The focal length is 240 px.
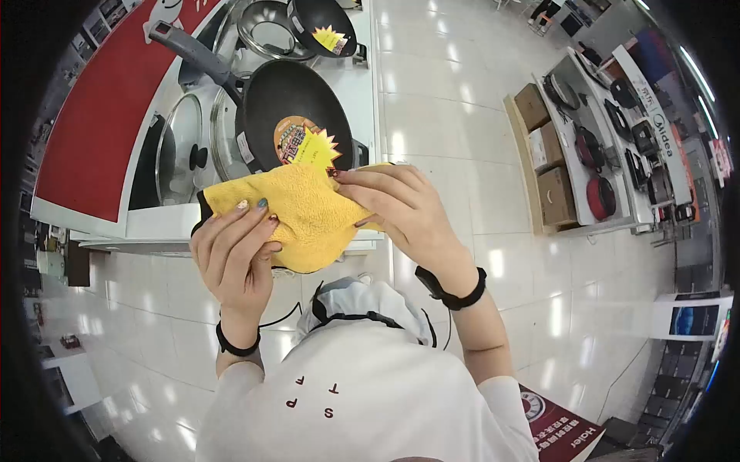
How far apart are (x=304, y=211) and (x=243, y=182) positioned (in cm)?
7.3

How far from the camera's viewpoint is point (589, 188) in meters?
1.26

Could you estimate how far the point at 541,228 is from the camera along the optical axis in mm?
1728

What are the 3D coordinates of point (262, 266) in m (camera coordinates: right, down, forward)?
(-0.114, 0.034, 0.207)

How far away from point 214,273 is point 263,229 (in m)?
0.06

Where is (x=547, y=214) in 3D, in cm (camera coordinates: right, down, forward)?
(139.5, -14.5, 161.7)

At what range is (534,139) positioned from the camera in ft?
5.57

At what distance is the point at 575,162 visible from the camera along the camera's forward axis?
1.31 m

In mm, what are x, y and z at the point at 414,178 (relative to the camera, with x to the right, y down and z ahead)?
(36, -55, 240)

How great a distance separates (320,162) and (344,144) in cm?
8.7

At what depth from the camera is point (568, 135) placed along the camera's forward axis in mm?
1343

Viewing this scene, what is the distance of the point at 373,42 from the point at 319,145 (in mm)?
635

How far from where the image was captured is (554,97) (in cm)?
140.6

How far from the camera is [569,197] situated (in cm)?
136.9

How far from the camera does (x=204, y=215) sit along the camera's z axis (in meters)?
0.19

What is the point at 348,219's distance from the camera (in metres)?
0.20
